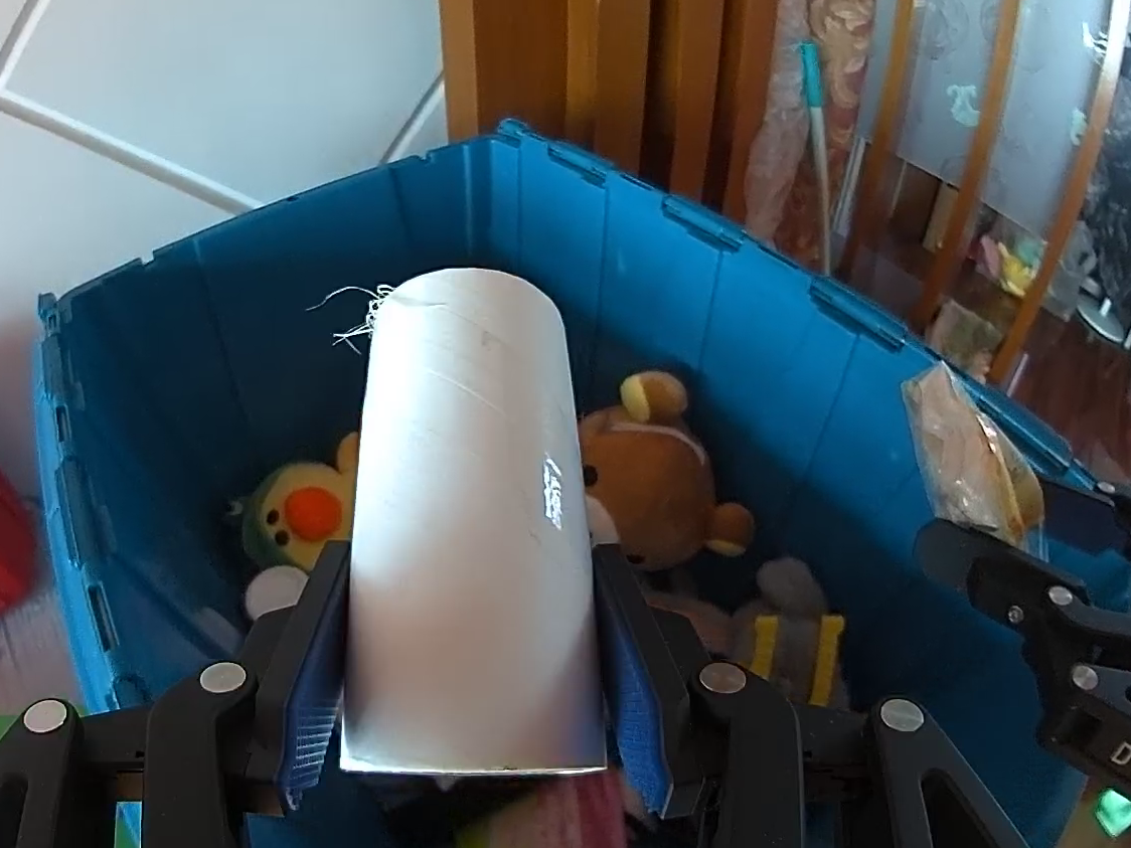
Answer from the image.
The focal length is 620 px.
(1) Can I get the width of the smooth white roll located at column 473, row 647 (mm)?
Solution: Roughly 41 millimetres
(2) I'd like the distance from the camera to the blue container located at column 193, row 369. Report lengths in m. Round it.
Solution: Roughly 0.45 metres
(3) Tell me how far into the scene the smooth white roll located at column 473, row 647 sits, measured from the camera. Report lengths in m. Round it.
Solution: Roughly 0.09 metres
